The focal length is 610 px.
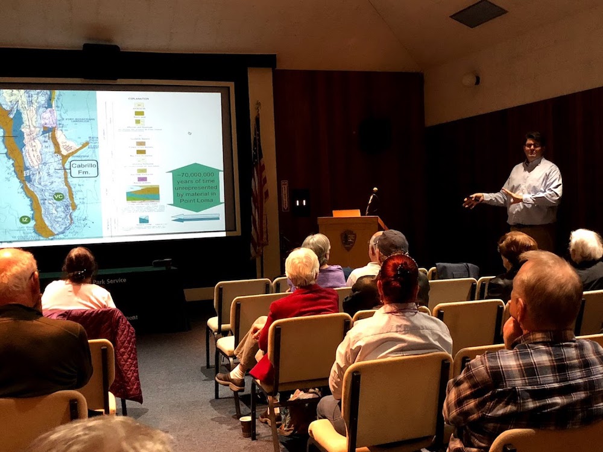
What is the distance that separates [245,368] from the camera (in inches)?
144

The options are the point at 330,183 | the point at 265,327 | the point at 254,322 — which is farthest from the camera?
the point at 330,183

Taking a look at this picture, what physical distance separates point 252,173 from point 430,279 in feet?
11.1

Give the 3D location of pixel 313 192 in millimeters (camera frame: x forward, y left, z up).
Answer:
(8695, -175, 475)

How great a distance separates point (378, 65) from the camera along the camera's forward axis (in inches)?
349

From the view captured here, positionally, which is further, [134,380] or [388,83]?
[388,83]

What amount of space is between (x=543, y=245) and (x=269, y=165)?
3742mm

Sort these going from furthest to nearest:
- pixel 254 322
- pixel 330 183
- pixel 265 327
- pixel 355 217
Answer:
pixel 330 183
pixel 355 217
pixel 254 322
pixel 265 327

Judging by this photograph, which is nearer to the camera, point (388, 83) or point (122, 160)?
point (122, 160)

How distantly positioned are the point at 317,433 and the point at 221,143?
5932mm

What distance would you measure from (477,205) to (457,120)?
4.17 feet

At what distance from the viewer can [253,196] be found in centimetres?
802

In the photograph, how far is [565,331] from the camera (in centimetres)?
176

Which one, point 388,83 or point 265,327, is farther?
point 388,83

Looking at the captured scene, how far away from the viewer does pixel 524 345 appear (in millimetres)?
1744

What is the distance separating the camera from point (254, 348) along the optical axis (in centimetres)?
360

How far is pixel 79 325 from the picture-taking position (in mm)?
2322

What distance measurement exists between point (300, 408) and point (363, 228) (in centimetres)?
380

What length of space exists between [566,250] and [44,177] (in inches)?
235

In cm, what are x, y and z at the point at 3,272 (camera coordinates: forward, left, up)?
(224, 109, -17)

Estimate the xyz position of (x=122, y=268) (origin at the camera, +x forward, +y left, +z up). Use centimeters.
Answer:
(719, 211, -50)

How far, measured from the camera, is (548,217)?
6.37m

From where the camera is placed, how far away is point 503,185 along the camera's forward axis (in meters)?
7.56
